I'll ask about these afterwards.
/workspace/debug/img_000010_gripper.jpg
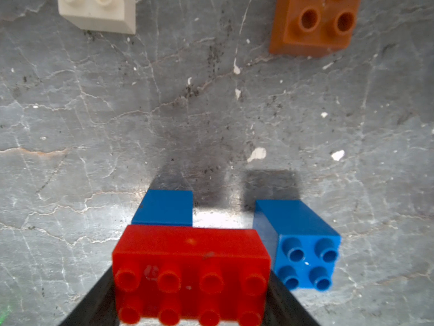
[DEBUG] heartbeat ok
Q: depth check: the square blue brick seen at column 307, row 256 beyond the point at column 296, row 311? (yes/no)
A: Yes.
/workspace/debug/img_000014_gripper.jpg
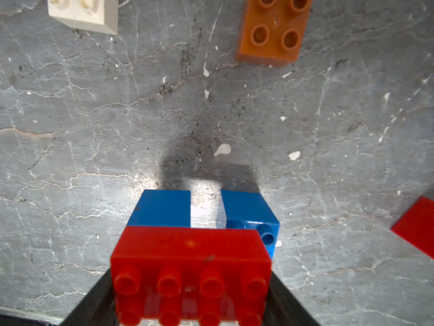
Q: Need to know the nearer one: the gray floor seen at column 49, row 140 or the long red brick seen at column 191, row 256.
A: The long red brick.
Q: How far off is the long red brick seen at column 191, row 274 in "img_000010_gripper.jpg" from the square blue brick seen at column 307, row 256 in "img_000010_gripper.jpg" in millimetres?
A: About 63mm.
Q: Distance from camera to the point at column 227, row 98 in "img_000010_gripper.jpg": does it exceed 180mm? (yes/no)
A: No.
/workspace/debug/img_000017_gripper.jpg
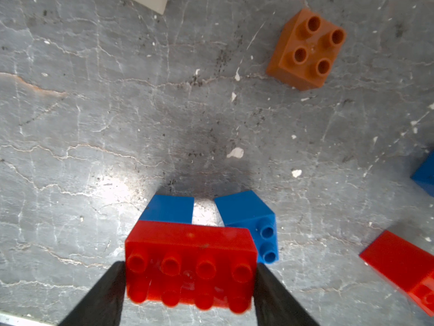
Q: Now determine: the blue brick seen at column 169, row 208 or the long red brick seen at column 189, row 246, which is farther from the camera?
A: The blue brick.
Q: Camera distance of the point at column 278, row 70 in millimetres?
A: About 125mm.
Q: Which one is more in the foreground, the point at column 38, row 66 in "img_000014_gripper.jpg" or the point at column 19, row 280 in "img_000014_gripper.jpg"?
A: The point at column 38, row 66 in "img_000014_gripper.jpg".
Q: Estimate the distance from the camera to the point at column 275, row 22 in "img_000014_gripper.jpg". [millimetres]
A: About 104mm.
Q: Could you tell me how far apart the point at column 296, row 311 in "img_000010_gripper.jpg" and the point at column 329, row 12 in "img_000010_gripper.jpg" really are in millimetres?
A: About 118mm.
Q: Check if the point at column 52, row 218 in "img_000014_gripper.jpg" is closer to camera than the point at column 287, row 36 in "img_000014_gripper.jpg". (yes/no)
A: No.
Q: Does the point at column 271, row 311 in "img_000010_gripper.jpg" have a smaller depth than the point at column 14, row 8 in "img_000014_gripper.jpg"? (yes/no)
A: Yes.
